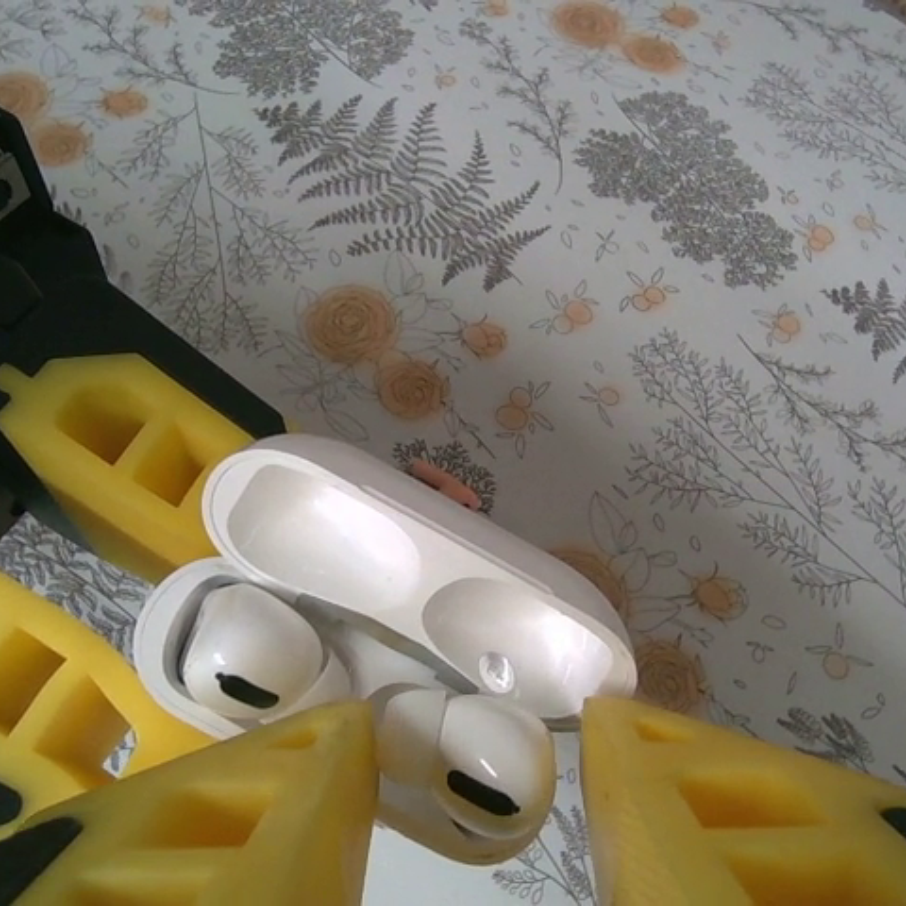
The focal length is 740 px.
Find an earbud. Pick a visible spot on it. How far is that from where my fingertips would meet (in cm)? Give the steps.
Where the fingertips would meet: pixel (477, 733), depth ≈ 9.3 cm
Earbud: pixel (482, 754), depth ≈ 8.9 cm
Ahead = object depth - fingertip depth = 8.9 - 9.3 = -0.4 cm
Right of the fingertips ≈ 0.1 cm
Down from the fingertips ≈ 0.1 cm
Straight-line distance = √(ahead² + right² + down²) = √((-0.4)² + 0.1² + 0.1²) = 0.4 cm
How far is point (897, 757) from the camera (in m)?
0.254
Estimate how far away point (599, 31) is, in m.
0.409
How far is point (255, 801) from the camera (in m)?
0.071
